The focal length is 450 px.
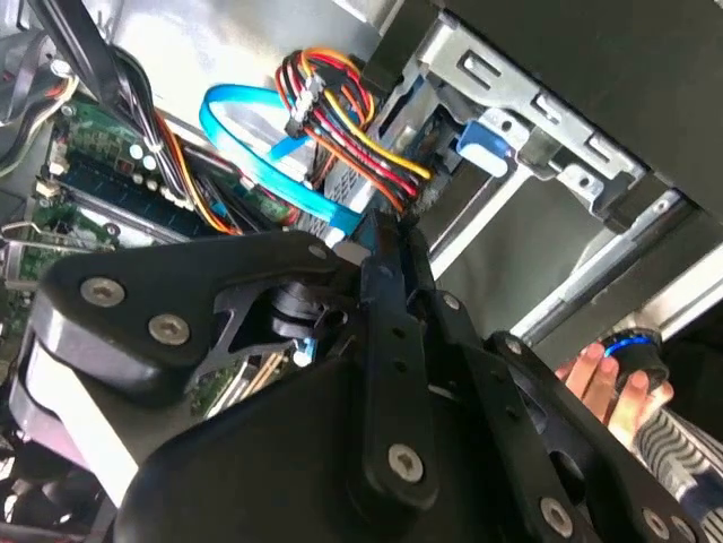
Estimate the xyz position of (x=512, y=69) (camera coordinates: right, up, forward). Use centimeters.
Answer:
(4.0, 5.2, 11.6)

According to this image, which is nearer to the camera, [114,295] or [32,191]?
[114,295]

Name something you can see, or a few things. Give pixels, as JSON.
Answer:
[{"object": "coloured power wires", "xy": [349, 125]}, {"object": "blue data cable", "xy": [264, 160]}]

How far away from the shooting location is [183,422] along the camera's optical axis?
0.07 meters

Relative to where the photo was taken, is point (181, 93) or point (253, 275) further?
point (181, 93)

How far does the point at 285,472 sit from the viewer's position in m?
0.06

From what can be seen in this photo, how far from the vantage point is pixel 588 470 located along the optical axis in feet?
0.30

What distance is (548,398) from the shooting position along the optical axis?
0.10 metres

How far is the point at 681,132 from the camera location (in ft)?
0.40

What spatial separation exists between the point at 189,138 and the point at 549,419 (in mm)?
279

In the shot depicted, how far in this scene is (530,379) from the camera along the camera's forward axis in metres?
0.11

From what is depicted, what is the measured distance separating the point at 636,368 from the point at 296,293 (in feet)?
1.27

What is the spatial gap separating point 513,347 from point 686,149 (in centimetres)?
7.5

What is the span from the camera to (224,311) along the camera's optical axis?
9.4cm

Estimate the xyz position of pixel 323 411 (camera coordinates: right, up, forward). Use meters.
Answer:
(-0.006, -0.023, 0.074)

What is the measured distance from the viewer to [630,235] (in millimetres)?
151

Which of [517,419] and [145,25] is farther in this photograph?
[145,25]

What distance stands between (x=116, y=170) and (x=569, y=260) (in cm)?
26.8
